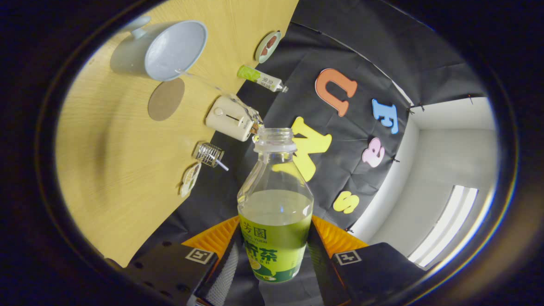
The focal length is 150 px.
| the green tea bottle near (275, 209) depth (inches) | 3.7 |
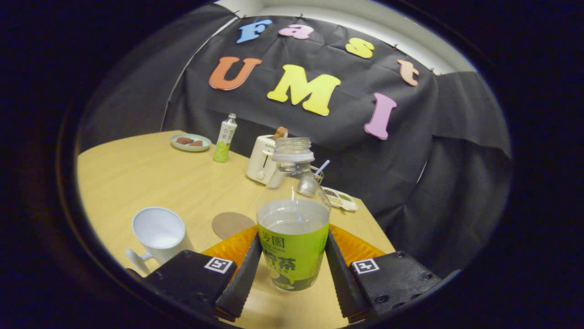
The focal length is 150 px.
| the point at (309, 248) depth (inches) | 3.7 |
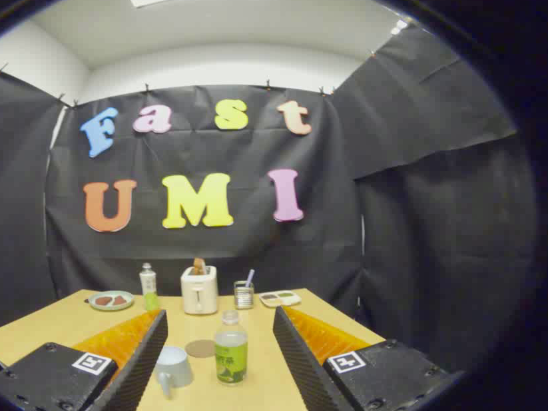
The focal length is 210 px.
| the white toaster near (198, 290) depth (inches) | 23.7 |
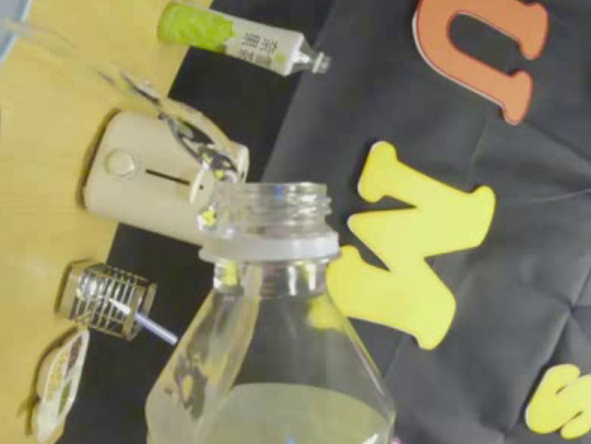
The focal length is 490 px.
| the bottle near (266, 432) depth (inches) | 3.5 |
